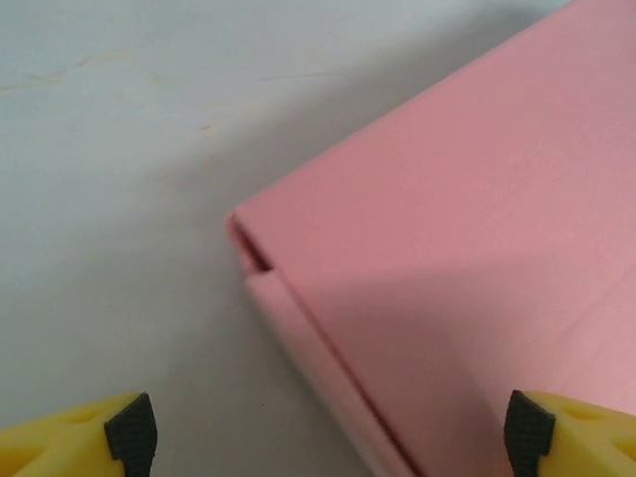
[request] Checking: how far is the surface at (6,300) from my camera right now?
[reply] Around 12.0 centimeters.
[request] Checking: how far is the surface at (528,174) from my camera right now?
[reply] Around 11.6 centimeters.
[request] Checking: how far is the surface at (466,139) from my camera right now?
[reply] Around 11.7 centimeters.
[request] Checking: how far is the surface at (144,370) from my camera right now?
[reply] Around 12.3 centimeters.
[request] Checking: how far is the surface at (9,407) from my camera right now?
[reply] Around 11.4 centimeters.
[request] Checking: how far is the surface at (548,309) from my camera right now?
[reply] Around 10.7 centimeters.
